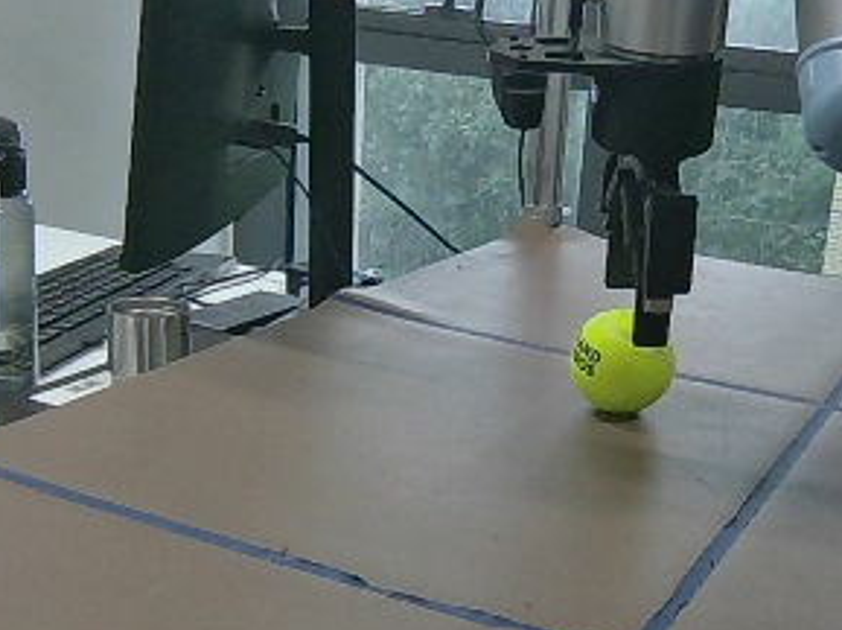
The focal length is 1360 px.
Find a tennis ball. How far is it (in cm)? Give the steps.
Position in the image: (622, 377)
Edges: (582, 326), (654, 398)
Apparent size = sqrt((654 - 582)^2 + (398 - 326)^2) = 102 px
Real size: about 6.5 cm
Distance = focal length * real size / apparent size = 1360 * 6.5 / 102 = 86.7 cm
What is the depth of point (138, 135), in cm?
96.3
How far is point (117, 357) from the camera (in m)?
0.96
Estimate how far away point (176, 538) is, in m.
0.65
